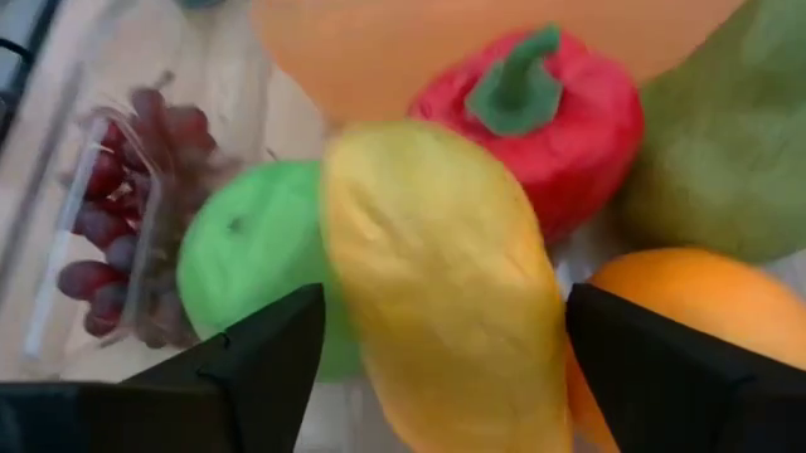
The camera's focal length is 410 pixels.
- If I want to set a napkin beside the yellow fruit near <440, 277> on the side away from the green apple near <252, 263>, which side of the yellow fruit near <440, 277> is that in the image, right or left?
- Right.
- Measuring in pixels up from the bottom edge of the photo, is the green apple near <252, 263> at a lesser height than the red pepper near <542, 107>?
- Yes.
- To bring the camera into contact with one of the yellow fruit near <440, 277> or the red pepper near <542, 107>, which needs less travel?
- The yellow fruit.
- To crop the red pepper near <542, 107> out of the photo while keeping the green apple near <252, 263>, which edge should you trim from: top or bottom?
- Top.
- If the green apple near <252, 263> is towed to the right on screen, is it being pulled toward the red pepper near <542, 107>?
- Yes.
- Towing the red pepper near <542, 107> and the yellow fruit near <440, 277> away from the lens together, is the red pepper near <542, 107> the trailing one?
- No.
